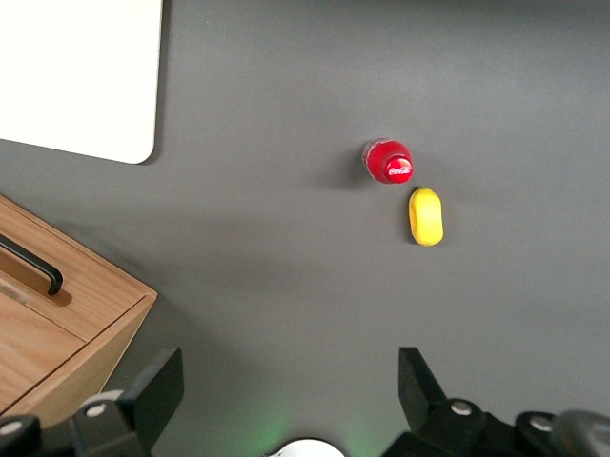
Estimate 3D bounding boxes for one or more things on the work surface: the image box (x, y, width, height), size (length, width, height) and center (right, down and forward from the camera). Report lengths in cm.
1. red Coca-Cola bottle: [363, 138, 51, 46], [4.1, 4.0, 18.0], [9.1, -8.9, 44.4] cm
2. yellow mango: [409, 188, 34, 59], [8.0, 4.0, 4.9], [17.2, -1.8, 52.8] cm

